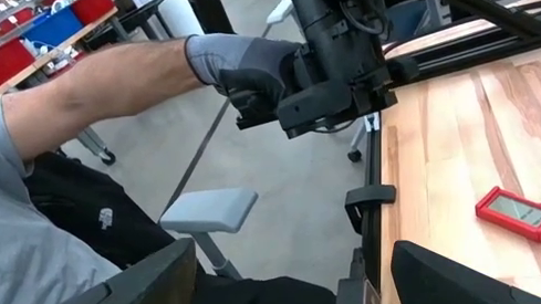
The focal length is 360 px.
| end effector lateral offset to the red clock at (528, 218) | 9 inches right |
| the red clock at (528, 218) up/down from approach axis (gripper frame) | 3 inches down |
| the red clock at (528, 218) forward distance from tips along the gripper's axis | 8 inches |
